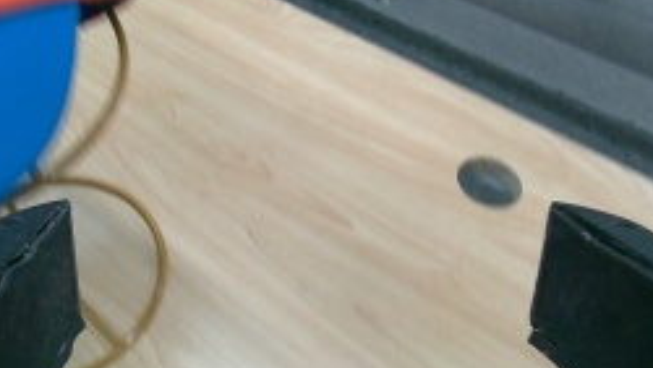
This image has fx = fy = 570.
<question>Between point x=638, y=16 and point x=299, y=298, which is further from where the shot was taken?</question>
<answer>point x=638, y=16</answer>
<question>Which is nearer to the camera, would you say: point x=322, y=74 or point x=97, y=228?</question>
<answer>point x=97, y=228</answer>
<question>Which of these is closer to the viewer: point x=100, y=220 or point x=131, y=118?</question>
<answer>point x=100, y=220</answer>
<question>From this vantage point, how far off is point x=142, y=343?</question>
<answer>33.7 centimeters</answer>
